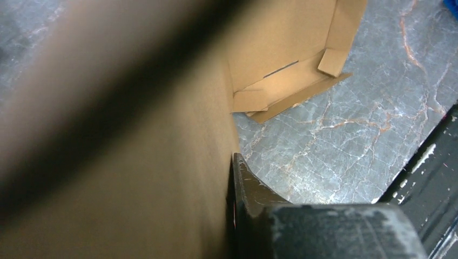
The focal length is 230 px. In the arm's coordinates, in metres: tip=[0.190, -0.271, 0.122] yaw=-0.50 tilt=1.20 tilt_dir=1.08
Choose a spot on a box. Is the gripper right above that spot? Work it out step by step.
Box: pixel (288, 40)
Where the gripper would land: (233, 178)
Error right in the picture ≈ 0.061 m
Error up in the picture ≈ 0.143 m
Picture right, in the arm's axes = (cos(yaw), sin(yaw)) = (cos(-0.50), sin(-0.50)) = (0.878, -0.479)
Picture up, in the arm's axes = (-sin(yaw), cos(yaw)) = (0.479, 0.878)
Move = error right × picture right + error up × picture up = 0.061 × (0.878, -0.479) + 0.143 × (0.479, 0.878) = (0.122, 0.096) m
New position = tip + move = (0.190, -0.271) + (0.122, 0.096) = (0.312, -0.175) m
Distance to move = √(0.122² + 0.096²) = 0.155 m
Lined up (within 0.02 m)? 0.155 ≥ 0.02, so no
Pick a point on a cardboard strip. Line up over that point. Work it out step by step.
Cardboard strip: pixel (317, 88)
Where the gripper would land: (233, 178)
Error right in the picture ≈ 0.102 m
Error up in the picture ≈ 0.106 m
Picture right, in the arm's axes = (cos(yaw), sin(yaw)) = (cos(-0.50), sin(-0.50)) = (0.878, -0.479)
Picture up, in the arm's axes = (-sin(yaw), cos(yaw)) = (0.479, 0.878)
Move = error right × picture right + error up × picture up = 0.102 × (0.878, -0.479) + 0.106 × (0.479, 0.878) = (0.140, 0.044) m
New position = tip + move = (0.190, -0.271) + (0.140, 0.044) = (0.330, -0.227) m
Distance to move = √(0.140² + 0.044²) = 0.147 m
Lined up before moving (within 0.02 m)? 0.147 ≥ 0.02, so no
